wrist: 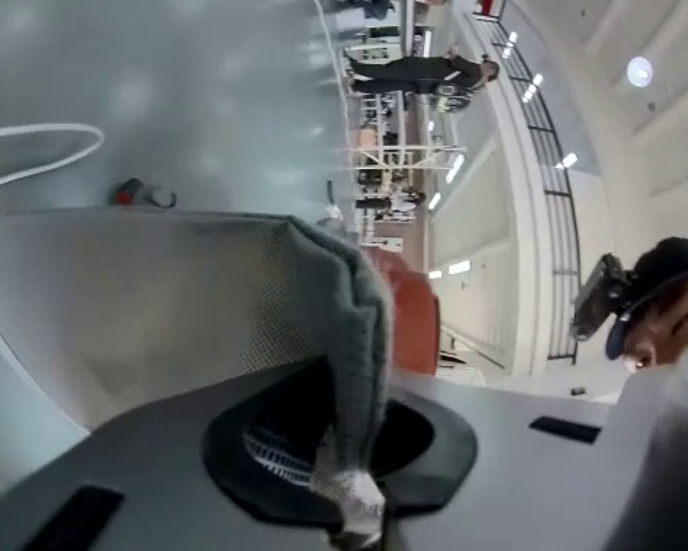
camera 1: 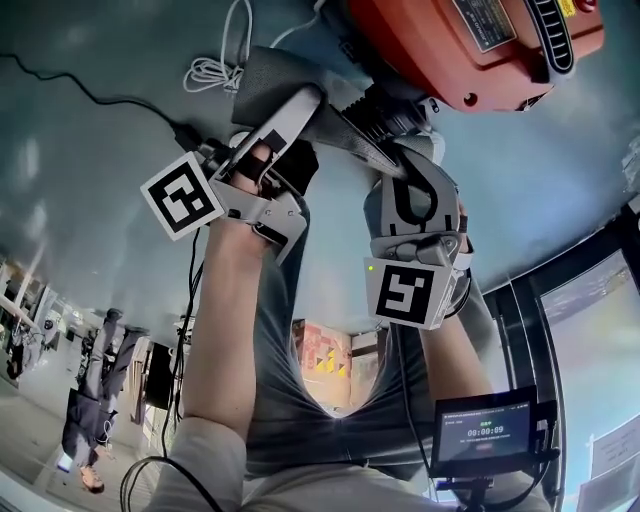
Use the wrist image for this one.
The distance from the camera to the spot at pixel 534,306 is 2.4 meters.
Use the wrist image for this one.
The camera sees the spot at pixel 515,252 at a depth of 2.6 meters.
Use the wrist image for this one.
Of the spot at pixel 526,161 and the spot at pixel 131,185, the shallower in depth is the spot at pixel 131,185.
